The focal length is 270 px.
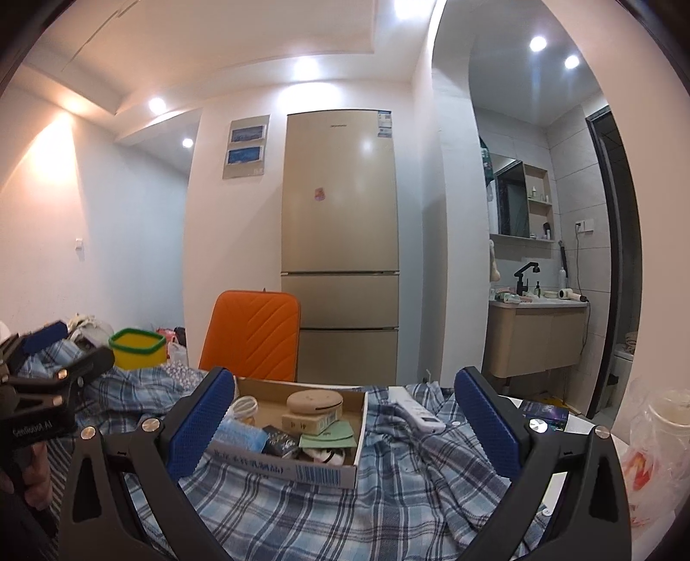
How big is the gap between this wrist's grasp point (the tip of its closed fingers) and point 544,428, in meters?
0.095

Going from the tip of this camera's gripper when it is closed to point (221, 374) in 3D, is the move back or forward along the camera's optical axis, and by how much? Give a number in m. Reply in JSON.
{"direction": "back", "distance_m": 0.033}

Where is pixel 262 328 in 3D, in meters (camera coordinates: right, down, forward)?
(-0.237, 0.106, 0.731)

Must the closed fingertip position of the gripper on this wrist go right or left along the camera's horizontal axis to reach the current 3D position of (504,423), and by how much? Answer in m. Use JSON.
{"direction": "right", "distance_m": 0.050}

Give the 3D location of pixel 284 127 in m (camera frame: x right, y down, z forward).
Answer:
(-0.429, -1.157, 1.589)

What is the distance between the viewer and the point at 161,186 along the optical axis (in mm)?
2623

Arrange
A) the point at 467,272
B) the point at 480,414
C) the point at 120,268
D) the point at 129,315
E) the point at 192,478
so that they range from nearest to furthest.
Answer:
the point at 480,414 < the point at 192,478 < the point at 467,272 < the point at 120,268 < the point at 129,315

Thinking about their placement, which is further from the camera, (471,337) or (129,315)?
(129,315)

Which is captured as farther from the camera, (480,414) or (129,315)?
(129,315)

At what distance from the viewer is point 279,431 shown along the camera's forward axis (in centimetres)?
31.2

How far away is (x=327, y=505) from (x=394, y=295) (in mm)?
985

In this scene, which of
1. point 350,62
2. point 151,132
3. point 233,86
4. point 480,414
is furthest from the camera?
point 151,132

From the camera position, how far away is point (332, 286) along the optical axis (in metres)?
1.141

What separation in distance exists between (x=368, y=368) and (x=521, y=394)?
1441mm

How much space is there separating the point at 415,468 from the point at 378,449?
0.062 m

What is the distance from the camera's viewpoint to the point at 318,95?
5.126ft

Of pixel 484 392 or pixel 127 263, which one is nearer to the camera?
pixel 484 392

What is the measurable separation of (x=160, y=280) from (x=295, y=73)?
282.1 cm

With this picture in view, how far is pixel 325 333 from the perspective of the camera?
1.156m

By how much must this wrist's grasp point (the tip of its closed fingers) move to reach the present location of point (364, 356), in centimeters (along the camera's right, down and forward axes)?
(8.7, 25.3, 102.7)

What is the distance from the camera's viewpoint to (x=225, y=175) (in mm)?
1627

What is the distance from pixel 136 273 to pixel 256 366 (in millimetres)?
2763

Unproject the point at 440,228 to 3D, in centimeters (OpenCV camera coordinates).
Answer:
(49.8, -32.7, 128.5)

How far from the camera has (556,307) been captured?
115.6 cm

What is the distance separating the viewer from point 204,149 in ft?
5.312

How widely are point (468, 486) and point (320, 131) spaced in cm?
133.6

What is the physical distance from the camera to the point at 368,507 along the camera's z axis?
19.3 centimetres
